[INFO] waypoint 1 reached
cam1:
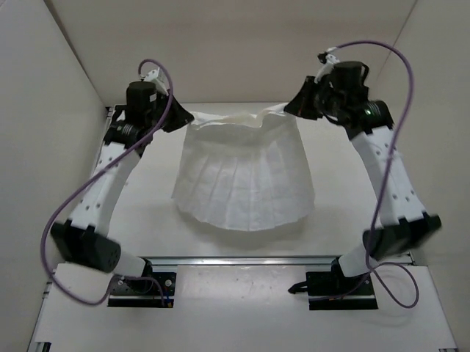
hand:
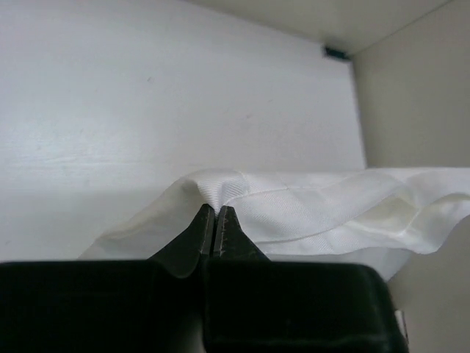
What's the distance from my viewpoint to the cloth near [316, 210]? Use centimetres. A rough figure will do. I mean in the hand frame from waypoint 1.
roughly 21 cm
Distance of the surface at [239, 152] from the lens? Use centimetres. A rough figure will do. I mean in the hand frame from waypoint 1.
roughly 55 cm
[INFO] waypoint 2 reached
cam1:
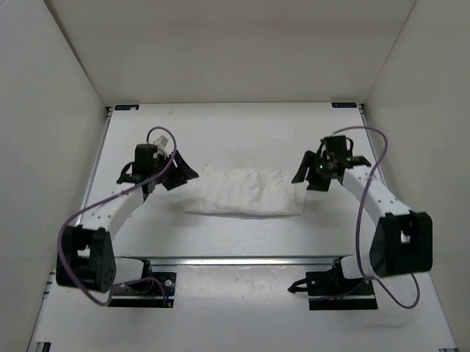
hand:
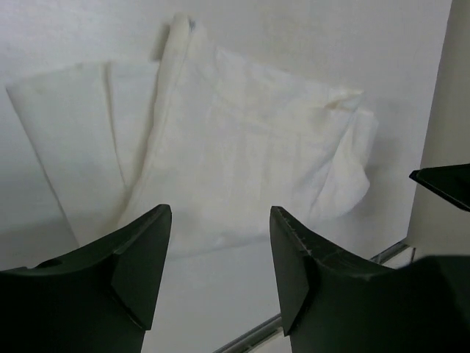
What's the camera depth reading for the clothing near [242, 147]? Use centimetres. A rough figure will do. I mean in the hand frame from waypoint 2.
roughly 30 cm
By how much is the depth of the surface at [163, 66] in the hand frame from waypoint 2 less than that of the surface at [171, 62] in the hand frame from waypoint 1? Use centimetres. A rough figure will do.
27 cm
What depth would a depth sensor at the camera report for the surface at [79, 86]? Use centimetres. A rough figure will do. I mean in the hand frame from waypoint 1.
roughly 41 cm
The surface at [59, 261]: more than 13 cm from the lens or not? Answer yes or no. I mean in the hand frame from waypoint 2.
no
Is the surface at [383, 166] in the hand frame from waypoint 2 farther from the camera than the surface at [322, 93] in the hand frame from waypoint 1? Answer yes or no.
no
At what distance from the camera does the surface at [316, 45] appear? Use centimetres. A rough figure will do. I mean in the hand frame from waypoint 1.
roughly 71 cm
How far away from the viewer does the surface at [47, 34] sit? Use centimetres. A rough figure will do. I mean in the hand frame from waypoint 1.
roughly 39 cm
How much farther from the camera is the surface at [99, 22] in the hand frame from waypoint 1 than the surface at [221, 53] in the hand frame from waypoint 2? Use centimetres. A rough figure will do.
18 cm
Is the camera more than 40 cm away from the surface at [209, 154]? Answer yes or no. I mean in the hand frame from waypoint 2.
no
